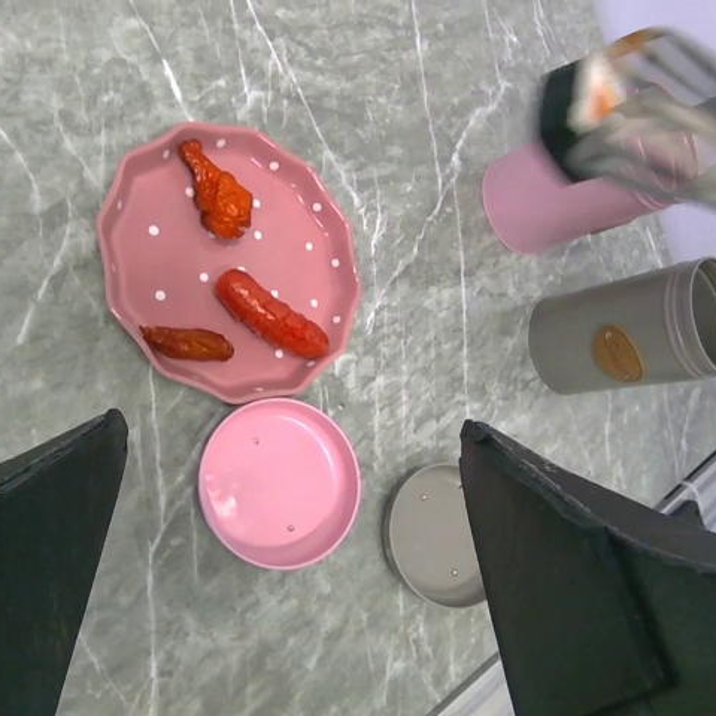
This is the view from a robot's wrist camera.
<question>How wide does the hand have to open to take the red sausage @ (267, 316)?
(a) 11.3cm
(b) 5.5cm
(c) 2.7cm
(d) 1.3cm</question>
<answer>(c) 2.7cm</answer>
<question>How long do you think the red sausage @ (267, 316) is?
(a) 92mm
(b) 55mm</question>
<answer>(a) 92mm</answer>
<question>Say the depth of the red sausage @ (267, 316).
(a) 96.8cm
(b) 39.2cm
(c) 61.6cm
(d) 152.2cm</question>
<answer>(b) 39.2cm</answer>
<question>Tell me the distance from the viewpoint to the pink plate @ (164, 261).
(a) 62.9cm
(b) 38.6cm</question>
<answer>(b) 38.6cm</answer>
